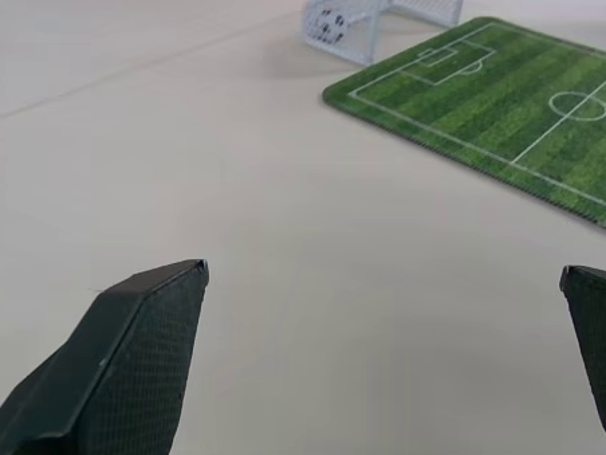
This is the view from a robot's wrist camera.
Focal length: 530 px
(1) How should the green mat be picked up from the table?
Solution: Grip it by an edge
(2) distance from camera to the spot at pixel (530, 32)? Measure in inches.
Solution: 16
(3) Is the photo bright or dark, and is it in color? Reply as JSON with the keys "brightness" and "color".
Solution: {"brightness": "bright", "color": true}
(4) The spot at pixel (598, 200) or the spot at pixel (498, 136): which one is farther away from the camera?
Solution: spot at pixel (498, 136)
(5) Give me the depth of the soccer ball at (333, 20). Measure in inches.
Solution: 14
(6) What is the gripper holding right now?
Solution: Nothing
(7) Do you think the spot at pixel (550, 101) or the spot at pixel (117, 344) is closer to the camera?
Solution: spot at pixel (117, 344)
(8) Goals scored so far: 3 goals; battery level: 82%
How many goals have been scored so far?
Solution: 3 goals
